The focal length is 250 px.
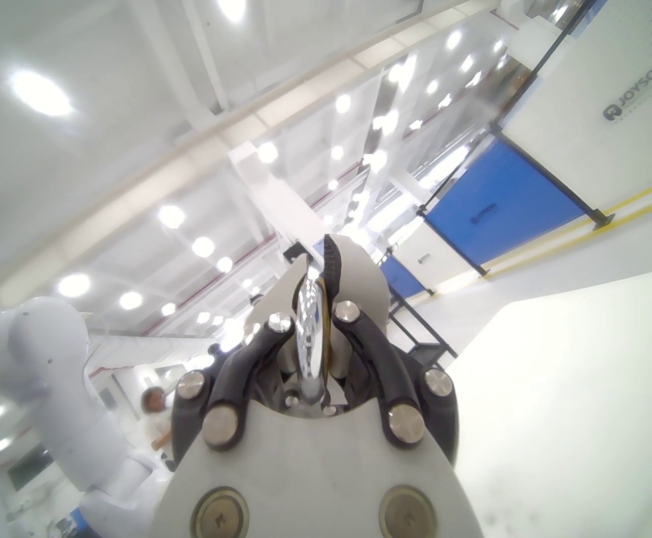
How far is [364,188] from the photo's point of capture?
5.218 metres

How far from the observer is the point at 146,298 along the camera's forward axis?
3802 mm

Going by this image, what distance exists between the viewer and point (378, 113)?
4.005 metres

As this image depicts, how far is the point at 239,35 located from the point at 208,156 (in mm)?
1121

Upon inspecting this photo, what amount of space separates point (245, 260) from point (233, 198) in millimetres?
1663

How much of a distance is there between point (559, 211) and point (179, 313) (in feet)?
18.363

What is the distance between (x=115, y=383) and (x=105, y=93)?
4356 millimetres

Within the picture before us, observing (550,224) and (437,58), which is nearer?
(550,224)

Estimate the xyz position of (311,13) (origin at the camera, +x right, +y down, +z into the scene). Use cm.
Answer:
(-9.4, -247.4, 231.4)

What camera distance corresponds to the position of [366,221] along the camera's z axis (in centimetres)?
588.9

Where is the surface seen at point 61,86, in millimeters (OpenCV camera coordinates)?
(-1909, -1282, 1609)

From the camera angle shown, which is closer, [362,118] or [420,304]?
[362,118]

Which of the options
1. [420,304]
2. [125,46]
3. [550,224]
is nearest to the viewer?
[125,46]

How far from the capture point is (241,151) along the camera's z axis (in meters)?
2.552

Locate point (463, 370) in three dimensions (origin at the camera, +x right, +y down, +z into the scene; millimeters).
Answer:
(312, 241, 525)

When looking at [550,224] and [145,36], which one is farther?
[550,224]

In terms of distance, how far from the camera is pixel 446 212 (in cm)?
303.2

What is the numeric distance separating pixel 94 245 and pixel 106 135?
3.297ft

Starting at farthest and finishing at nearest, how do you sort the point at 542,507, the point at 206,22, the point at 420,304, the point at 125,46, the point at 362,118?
the point at 420,304 → the point at 362,118 → the point at 206,22 → the point at 125,46 → the point at 542,507

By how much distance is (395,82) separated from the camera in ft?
11.555

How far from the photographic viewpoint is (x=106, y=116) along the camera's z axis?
6.405ft

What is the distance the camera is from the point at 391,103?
148.58 inches

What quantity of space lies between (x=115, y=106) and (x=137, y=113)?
0.173 m
